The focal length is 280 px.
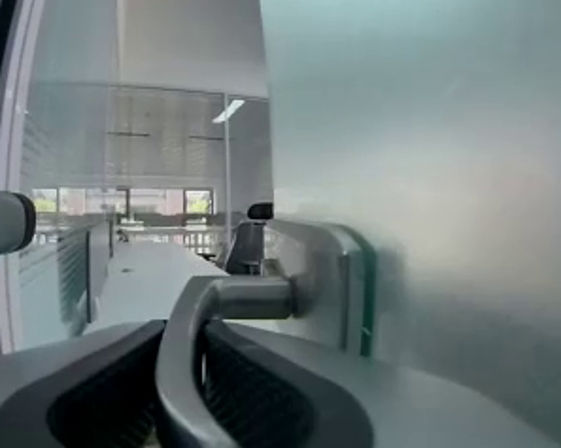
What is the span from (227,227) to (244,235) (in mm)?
408

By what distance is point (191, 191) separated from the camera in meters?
3.052

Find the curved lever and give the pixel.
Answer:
(189, 367)

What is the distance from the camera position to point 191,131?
2986 mm

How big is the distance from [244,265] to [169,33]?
8.893 feet

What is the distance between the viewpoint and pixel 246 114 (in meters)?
3.222

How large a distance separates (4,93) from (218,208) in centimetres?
303.4

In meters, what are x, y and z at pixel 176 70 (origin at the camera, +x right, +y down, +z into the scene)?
(-1.096, -1.722, 2.760)

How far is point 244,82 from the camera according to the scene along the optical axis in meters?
3.106

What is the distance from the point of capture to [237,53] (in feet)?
9.954

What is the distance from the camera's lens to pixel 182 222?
9.927 feet

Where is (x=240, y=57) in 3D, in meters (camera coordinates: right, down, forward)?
(-0.390, -1.979, 3.061)

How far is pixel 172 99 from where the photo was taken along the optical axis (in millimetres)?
2860

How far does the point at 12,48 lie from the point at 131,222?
294.9cm

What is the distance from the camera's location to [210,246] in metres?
3.190
